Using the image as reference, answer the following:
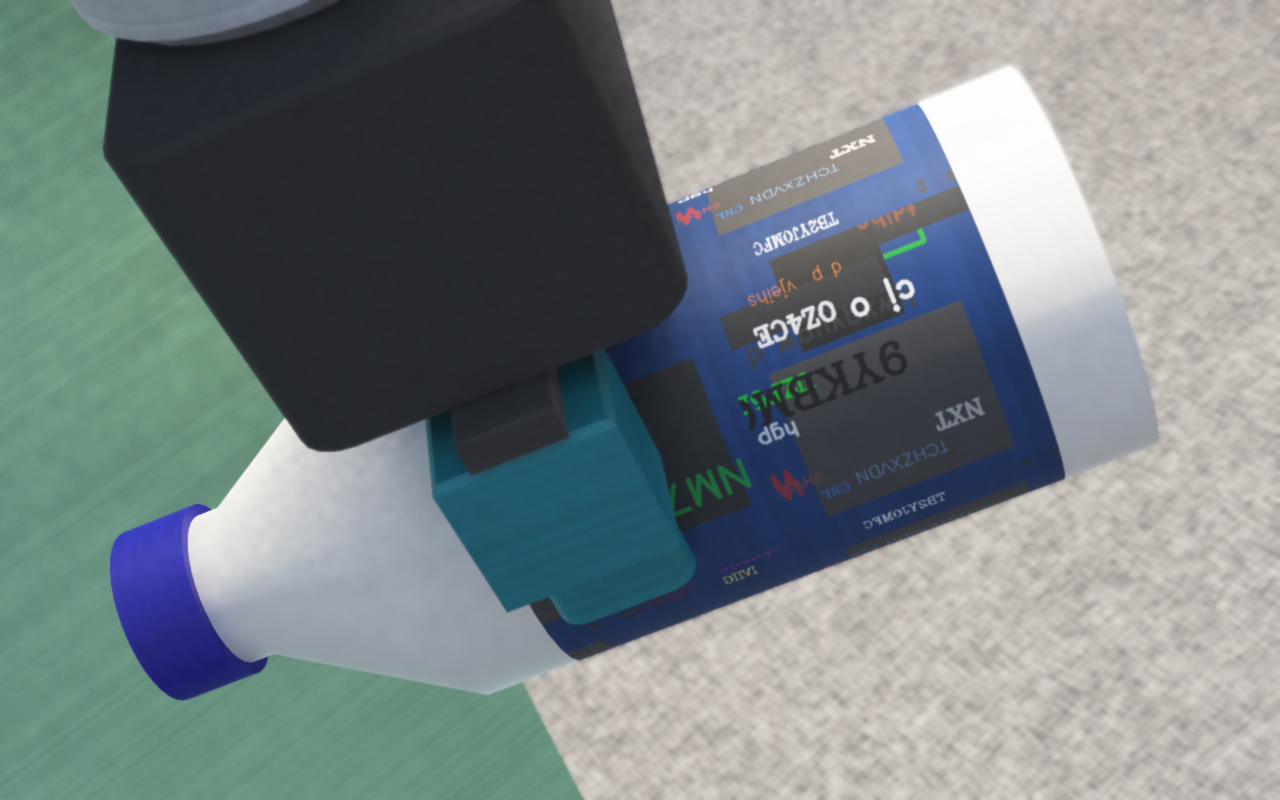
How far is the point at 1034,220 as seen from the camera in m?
0.277

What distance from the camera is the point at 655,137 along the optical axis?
2030mm

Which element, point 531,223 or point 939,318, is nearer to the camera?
point 531,223

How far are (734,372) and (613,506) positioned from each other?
36 mm

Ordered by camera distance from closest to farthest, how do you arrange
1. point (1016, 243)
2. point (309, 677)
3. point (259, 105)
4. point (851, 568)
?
point (259, 105)
point (1016, 243)
point (309, 677)
point (851, 568)

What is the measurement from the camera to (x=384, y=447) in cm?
29.1

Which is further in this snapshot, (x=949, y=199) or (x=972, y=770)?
(x=972, y=770)

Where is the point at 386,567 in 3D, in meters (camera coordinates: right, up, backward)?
(-0.038, -0.025, -0.290)

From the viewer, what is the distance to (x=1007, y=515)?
1533mm

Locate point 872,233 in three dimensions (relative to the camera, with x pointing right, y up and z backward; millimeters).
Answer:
(34, 24, -282)

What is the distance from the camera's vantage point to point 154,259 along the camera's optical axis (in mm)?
358

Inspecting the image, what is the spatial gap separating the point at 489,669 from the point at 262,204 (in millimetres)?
103

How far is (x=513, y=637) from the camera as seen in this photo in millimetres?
297

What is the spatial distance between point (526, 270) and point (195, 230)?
3.9 centimetres

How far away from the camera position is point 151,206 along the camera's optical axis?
0.225m

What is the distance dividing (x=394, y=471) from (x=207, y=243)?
7.0 centimetres

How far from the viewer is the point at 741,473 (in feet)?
0.934
